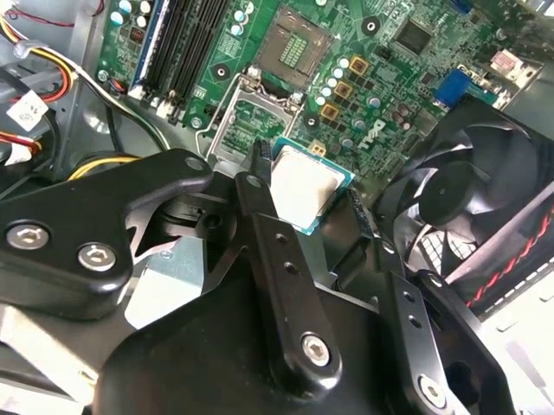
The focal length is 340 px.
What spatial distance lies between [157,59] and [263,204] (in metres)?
0.182

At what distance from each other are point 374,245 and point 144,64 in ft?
0.612

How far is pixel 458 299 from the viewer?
0.118 m

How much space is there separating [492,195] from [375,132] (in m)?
0.121

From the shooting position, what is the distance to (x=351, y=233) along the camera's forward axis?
132 mm

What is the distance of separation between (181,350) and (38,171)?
0.288 metres

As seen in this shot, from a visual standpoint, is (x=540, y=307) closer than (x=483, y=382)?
No

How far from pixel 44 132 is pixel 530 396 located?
309 millimetres

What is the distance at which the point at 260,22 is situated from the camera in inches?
8.90

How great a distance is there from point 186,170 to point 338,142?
18.9 centimetres

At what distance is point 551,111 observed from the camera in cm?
18.8

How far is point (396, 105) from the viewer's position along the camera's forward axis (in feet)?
0.832

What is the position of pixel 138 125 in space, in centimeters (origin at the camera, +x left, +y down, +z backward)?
(11.1, -6.5, -27.6)

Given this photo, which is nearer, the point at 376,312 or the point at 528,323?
the point at 376,312

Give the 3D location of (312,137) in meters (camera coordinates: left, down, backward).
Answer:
(-0.029, -0.053, -0.268)

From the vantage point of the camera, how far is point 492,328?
0.148m

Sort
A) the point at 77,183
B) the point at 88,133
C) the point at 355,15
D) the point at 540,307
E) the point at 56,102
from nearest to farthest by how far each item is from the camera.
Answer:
the point at 77,183 → the point at 540,307 → the point at 355,15 → the point at 56,102 → the point at 88,133

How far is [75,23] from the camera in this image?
0.234 m

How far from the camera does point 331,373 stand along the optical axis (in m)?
0.060

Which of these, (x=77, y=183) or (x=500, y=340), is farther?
(x=500, y=340)

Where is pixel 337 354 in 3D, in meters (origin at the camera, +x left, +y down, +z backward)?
(-0.011, 0.028, -0.064)

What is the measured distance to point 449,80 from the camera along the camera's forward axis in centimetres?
23.7

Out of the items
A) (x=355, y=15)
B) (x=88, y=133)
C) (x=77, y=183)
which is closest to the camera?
(x=77, y=183)
